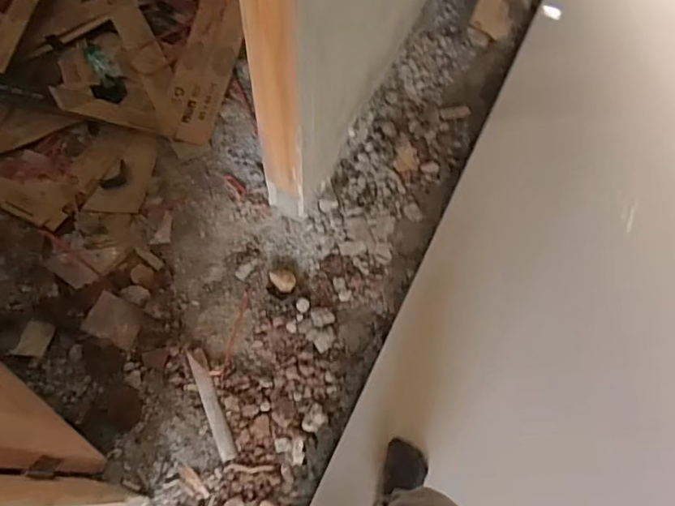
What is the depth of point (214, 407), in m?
1.34
